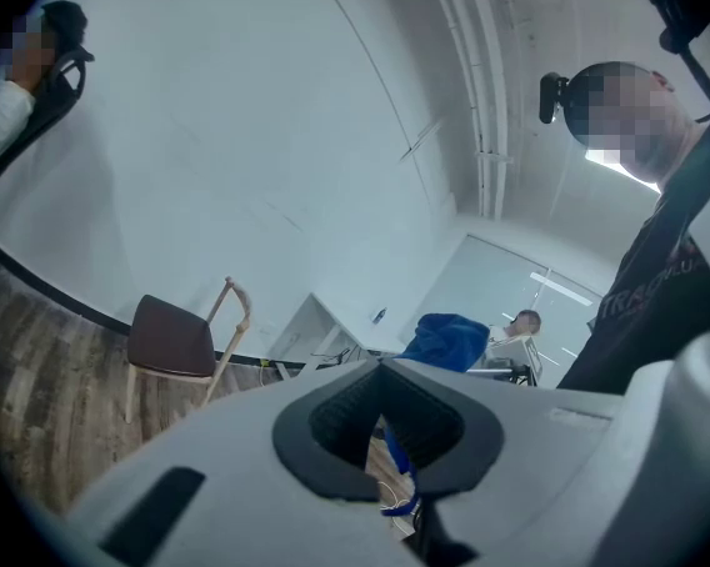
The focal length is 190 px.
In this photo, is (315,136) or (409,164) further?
(409,164)

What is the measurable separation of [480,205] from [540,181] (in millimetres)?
928

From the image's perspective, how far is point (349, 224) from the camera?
122.2 cm

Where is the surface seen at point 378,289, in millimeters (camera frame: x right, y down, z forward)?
(212, 53, 1720)

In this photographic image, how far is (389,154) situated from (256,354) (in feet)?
5.561

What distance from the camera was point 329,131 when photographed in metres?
0.837

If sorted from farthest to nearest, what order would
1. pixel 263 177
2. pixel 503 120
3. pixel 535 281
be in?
pixel 535 281 > pixel 503 120 > pixel 263 177

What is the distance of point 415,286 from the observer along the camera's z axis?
1982mm

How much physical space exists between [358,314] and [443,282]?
104.3 centimetres

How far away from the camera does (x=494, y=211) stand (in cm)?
180.7

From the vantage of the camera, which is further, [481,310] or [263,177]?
[481,310]

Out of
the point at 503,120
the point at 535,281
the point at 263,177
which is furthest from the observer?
the point at 535,281

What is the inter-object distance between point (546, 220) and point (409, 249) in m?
1.751

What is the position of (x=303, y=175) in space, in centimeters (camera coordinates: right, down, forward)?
(-28.4, -56.7, 89.9)

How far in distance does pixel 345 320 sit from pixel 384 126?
1.298 meters

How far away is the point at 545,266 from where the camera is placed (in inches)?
55.71

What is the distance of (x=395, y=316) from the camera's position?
1.993 meters

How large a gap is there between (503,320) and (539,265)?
74.0cm

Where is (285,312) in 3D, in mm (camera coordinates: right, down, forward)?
(-475, 203, 1263)

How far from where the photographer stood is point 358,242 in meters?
1.341

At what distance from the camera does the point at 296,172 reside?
0.874 meters

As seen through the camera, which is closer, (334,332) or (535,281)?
(334,332)

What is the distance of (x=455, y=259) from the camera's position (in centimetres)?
198.1
